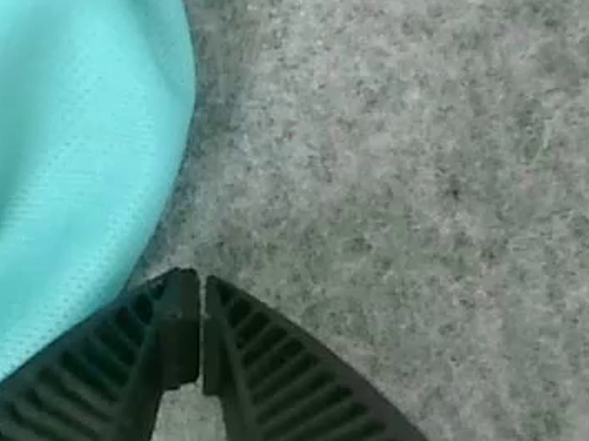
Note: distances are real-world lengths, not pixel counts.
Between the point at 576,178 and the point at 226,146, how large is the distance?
65mm

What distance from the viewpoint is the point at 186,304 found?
118mm

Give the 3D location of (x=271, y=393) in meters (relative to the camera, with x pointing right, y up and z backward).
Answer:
(-0.003, -0.022, -0.099)

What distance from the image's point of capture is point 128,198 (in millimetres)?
116

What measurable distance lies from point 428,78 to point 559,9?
1.11 inches

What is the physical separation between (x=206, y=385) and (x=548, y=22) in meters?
0.092

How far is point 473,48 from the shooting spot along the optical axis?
5.58 inches

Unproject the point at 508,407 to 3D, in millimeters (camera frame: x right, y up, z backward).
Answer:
(38, -33, -140)

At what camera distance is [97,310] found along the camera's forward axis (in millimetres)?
121

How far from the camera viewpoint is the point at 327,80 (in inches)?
5.52

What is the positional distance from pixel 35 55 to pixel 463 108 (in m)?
0.079

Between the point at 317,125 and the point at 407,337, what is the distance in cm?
4.2

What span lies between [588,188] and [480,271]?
0.025 m

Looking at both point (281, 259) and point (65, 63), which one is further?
point (281, 259)

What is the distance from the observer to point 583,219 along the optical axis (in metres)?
0.141

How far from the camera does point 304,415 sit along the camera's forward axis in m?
0.095

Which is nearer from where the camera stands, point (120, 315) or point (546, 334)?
point (120, 315)

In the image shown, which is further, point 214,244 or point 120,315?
point 214,244

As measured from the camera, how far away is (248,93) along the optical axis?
0.139m

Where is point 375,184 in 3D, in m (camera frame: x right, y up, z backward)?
(0.015, 0.007, -0.140)

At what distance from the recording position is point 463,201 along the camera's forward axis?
141 mm
